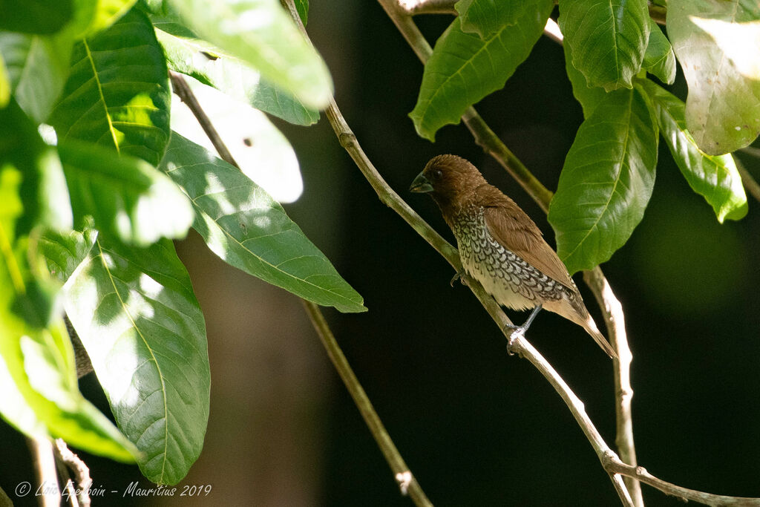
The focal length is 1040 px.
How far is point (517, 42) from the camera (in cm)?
46.7
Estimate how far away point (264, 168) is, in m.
0.47
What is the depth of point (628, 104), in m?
0.45
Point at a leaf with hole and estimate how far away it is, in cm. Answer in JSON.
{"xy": [254, 229], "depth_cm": 37.7}
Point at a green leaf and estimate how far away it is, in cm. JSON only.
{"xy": [147, 350], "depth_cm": 36.8}
